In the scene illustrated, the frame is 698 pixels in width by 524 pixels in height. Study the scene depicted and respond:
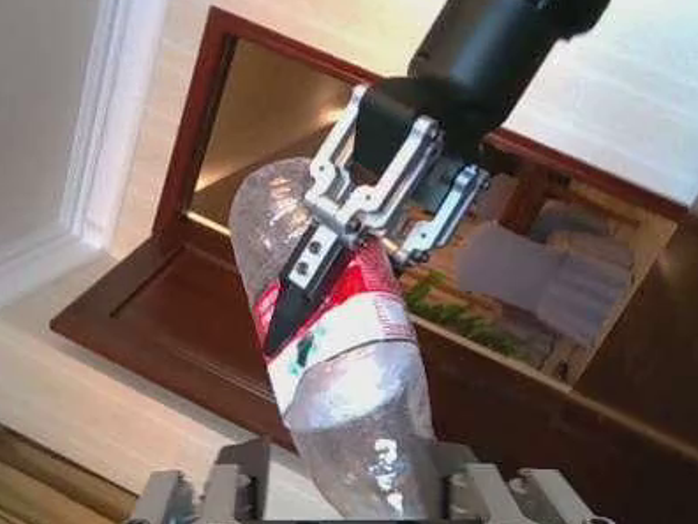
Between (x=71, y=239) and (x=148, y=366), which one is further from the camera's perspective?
(x=71, y=239)

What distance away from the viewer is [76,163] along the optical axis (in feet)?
6.390

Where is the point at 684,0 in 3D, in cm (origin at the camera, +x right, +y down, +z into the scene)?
(68.4, -53.2, 148.5)

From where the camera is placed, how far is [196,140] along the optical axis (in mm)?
1895

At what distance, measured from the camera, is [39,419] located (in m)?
1.820

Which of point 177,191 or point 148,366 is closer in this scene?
point 148,366

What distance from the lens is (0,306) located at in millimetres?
1702

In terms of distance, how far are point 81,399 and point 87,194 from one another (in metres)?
0.615

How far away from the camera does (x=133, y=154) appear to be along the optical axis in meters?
1.951

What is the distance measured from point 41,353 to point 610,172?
1439 mm

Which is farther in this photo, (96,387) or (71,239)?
(71,239)

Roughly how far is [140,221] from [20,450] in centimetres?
76.6

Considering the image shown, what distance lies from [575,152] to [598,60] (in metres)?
0.202

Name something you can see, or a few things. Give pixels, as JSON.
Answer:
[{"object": "bottle", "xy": [337, 344]}]

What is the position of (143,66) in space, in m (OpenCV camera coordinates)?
(-0.543, -0.516, 1.833)

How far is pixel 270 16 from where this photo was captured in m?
1.701

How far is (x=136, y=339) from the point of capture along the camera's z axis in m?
1.670

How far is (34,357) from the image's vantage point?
1713 mm
